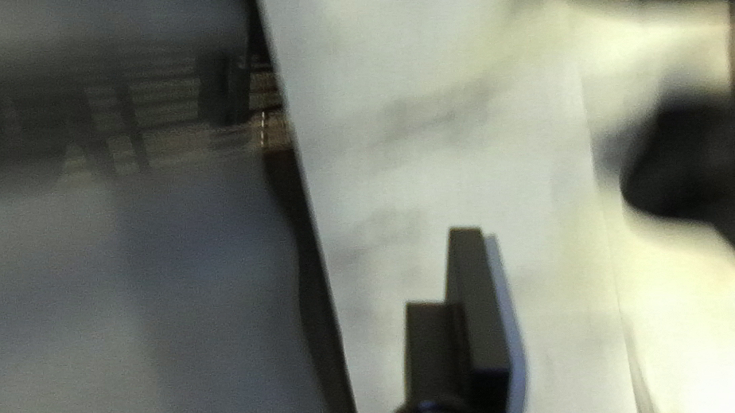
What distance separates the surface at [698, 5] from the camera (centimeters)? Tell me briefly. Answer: The depth of the surface at [698, 5] is 38.5 cm.
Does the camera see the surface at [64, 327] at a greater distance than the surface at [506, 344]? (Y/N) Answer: Y
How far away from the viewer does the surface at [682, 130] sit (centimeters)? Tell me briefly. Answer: Seen from the camera, the surface at [682, 130] lies at a depth of 38.7 cm.
